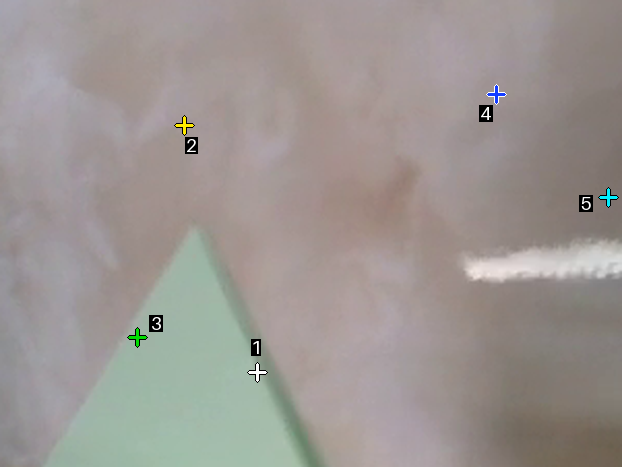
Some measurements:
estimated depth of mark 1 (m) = 0.138
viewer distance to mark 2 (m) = 0.149
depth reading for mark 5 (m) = 0.087
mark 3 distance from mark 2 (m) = 0.047
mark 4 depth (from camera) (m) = 0.097
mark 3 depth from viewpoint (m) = 0.168
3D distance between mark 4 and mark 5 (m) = 0.019
